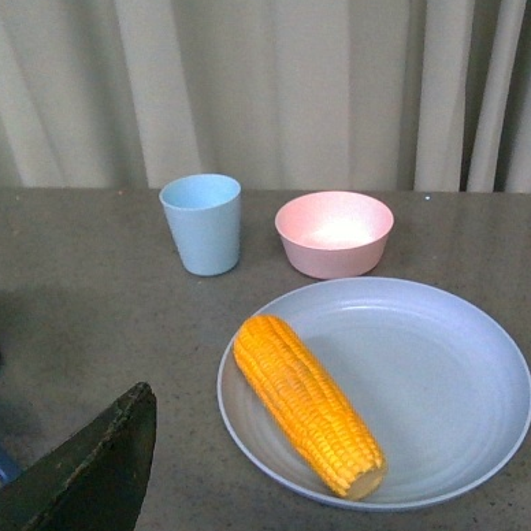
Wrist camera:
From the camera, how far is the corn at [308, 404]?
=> Approx. 34.2 cm.
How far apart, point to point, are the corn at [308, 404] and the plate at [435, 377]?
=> Approx. 12.6 cm.
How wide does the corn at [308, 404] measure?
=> Approx. 4.5 cm.
